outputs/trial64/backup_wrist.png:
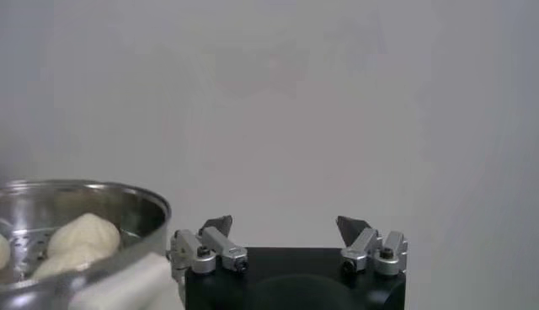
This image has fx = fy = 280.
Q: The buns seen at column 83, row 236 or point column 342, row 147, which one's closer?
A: the buns seen at column 83, row 236
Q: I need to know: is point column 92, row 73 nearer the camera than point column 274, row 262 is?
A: nope
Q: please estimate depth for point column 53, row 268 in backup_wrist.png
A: around 10.4 inches
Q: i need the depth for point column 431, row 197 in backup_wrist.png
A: around 17.1 inches
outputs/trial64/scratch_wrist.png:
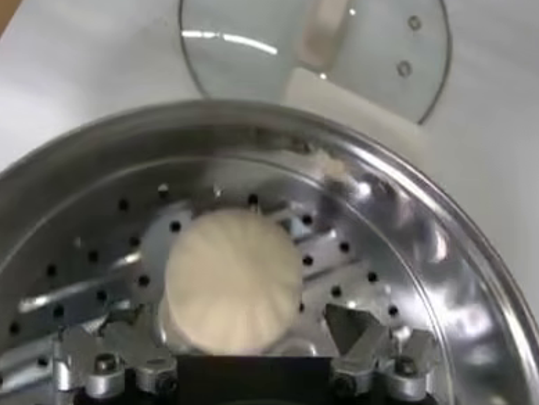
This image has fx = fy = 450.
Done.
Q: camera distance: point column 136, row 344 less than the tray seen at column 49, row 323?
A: yep
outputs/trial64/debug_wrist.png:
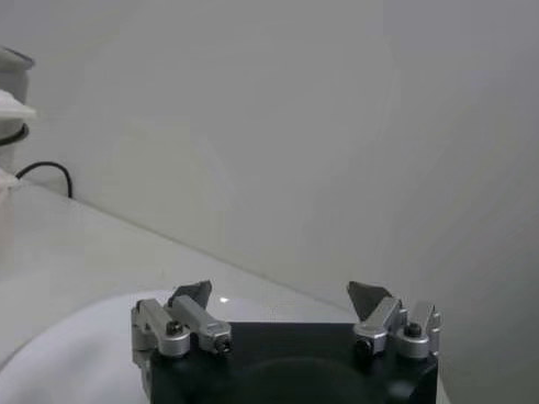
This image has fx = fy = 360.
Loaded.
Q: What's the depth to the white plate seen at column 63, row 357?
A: around 11.0 inches
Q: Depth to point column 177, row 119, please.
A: around 21.6 inches
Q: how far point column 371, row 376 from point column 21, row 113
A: around 11.7 inches
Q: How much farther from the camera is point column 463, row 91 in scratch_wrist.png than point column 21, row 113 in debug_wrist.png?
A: 9.0 inches
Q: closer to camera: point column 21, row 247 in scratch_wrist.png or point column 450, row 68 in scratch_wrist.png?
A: point column 21, row 247 in scratch_wrist.png
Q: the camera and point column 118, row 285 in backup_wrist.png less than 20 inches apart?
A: yep
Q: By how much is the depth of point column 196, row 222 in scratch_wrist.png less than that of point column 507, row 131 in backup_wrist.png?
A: 6.0 inches
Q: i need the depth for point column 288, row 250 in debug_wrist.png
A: around 21.6 inches
